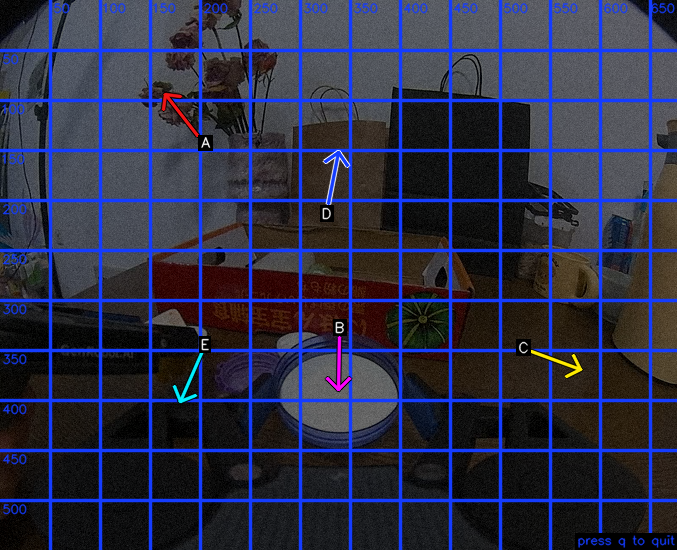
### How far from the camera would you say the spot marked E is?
0.209 m

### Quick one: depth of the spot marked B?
0.151 m

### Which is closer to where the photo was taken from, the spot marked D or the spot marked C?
the spot marked C

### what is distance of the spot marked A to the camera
0.541 m

